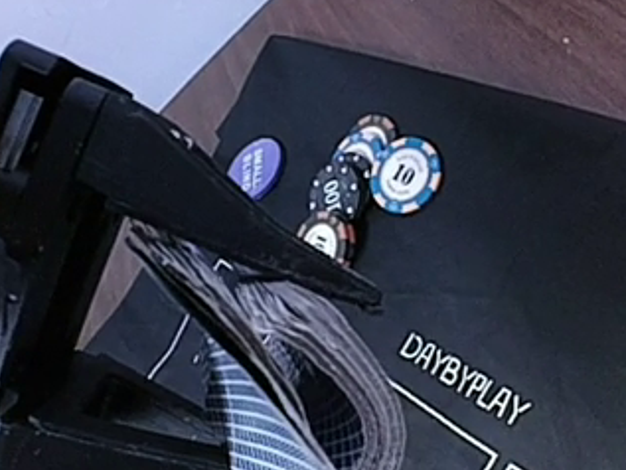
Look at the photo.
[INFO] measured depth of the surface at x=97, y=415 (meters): 0.16
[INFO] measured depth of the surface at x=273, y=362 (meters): 0.14
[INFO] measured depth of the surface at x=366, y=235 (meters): 0.35
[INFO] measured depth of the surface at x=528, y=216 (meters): 0.28
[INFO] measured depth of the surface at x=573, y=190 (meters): 0.27
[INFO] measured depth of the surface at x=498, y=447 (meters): 0.25
